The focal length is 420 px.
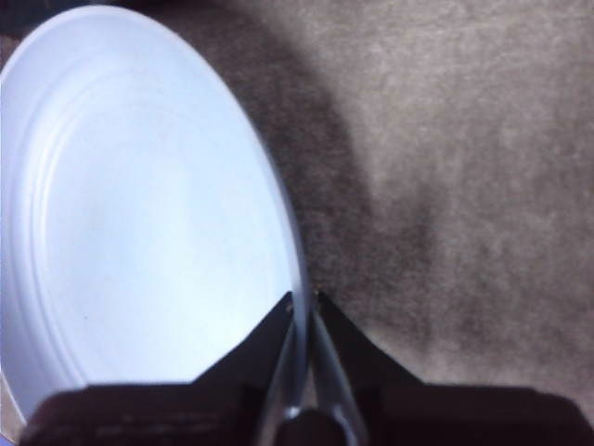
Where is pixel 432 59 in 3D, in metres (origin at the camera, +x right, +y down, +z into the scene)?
(0.035, -0.044, 0.115)

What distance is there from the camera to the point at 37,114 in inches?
7.21

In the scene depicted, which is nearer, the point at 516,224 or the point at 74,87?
the point at 516,224

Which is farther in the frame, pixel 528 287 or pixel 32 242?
pixel 32 242

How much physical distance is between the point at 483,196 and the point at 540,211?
14mm

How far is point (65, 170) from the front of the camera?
0.633 feet

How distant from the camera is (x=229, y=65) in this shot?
0.494ft

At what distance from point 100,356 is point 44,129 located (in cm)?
10.8

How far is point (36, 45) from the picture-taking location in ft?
0.53

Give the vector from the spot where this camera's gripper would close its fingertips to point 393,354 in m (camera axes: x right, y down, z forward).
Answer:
(0.026, 0.011, 0.007)

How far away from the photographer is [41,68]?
16.8 cm

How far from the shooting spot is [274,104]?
14.3 cm

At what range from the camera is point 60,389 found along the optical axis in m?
0.21

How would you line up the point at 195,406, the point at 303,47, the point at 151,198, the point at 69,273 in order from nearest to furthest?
the point at 195,406, the point at 303,47, the point at 151,198, the point at 69,273

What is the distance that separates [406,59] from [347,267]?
0.212 feet

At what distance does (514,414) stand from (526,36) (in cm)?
9.0

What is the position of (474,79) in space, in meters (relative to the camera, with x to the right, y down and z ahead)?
(0.045, -0.037, 0.110)

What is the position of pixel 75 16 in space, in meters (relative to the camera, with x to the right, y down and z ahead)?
(-0.081, -0.073, 0.149)

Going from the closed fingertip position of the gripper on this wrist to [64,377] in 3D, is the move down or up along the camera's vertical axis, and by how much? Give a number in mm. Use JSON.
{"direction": "down", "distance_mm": 49}

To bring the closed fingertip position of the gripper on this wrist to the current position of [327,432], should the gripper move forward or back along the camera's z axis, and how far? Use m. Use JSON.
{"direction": "back", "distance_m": 0.052}

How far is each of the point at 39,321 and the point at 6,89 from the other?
0.381 feet

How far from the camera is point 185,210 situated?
0.16 meters

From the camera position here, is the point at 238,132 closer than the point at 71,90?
Yes

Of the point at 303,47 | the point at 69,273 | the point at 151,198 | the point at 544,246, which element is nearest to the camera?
the point at 544,246

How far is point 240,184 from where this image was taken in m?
0.14

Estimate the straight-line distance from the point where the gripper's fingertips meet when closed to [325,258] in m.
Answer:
0.02

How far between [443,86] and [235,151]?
68mm
